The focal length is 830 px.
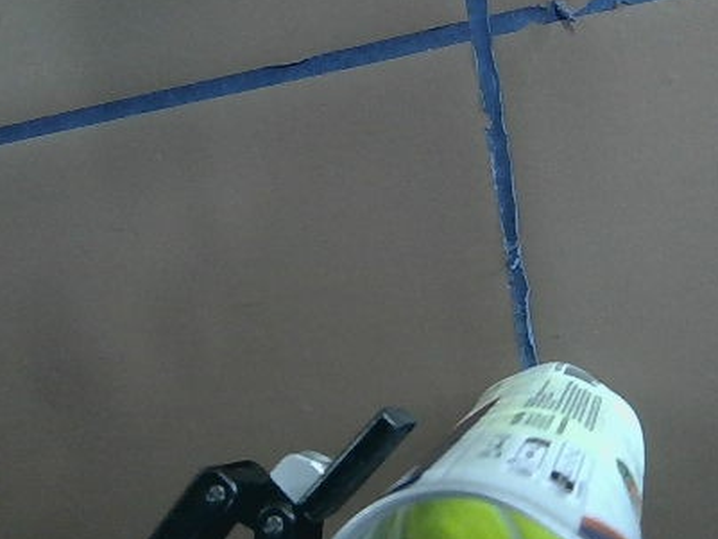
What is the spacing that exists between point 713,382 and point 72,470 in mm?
337

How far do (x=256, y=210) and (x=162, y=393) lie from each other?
0.366 ft

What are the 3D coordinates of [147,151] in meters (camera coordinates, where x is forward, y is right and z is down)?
(0.446, -0.113, -0.063)

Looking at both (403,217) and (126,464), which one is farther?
(126,464)

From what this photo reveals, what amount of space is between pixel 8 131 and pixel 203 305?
15.5 cm

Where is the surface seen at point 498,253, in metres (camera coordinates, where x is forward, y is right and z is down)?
(0.390, 0.066, -0.008)

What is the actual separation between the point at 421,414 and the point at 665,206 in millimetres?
150

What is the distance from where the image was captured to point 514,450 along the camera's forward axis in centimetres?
23.5

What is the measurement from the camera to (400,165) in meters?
0.403

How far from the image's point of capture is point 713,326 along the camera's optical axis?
0.362m

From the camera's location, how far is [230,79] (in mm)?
430

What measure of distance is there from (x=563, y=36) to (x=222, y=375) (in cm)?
24.0

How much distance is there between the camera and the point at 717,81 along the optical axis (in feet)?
1.173

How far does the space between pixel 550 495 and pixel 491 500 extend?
16 mm

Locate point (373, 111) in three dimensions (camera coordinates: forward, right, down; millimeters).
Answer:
(407, 7, -78)

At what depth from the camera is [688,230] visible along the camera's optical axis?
1.193 feet

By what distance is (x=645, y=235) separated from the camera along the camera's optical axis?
14.54 inches

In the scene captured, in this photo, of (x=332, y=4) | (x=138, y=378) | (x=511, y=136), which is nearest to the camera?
(x=511, y=136)

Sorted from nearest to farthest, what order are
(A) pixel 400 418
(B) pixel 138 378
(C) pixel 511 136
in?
(A) pixel 400 418
(C) pixel 511 136
(B) pixel 138 378

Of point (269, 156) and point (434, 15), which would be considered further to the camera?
point (269, 156)

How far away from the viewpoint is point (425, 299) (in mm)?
402

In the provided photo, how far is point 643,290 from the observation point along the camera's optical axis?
0.370 meters

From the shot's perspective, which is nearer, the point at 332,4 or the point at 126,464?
the point at 332,4
